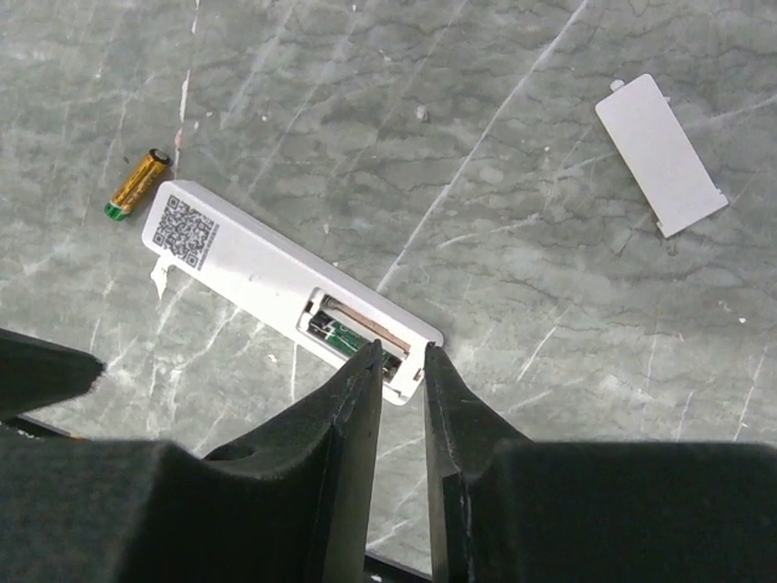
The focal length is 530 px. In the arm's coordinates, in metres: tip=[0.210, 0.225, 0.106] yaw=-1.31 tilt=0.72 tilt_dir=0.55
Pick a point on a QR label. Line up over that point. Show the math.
QR label: at (185, 236)
Where the gripper would land: (462, 292)
Gap right in the image ~ -0.125 m
Gap up in the image ~ 0.026 m
Image right, in the arm's axes = (cos(yaw), sin(yaw)) = (cos(-1.31), sin(-1.31)) = (0.258, -0.966)
Image up, in the arm's axes = (-sin(yaw), cos(yaw)) = (0.966, 0.258)
Move = gap right * image right + gap up * image up = -0.125 * (0.258, -0.966) + 0.026 * (0.966, 0.258) = (-0.007, 0.127) m
Target = tip + move = (0.210, 0.225) + (-0.007, 0.127) = (0.203, 0.352) m
Distance to move = sqrt((-0.007)**2 + 0.127**2) = 0.127 m
Lined up to begin with (within 0.02 m)? 0.127 >= 0.02, so no
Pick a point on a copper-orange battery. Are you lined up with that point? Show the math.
Copper-orange battery: at (156, 163)
Where the gripper would land: (462, 292)
Gap right in the image ~ -0.148 m
Gap up in the image ~ 0.059 m
Image right, in the arm's axes = (cos(yaw), sin(yaw)) = (cos(-1.31), sin(-1.31)) = (0.258, -0.966)
Image up, in the arm's axes = (-sin(yaw), cos(yaw)) = (0.966, 0.258)
Move = gap right * image right + gap up * image up = -0.148 * (0.258, -0.966) + 0.059 * (0.966, 0.258) = (0.019, 0.158) m
Target = tip + move = (0.210, 0.225) + (0.019, 0.158) = (0.229, 0.383) m
Distance to move = sqrt(0.019**2 + 0.158**2) = 0.159 m
Lined up (within 0.02 m)? 0.159 >= 0.02, so no
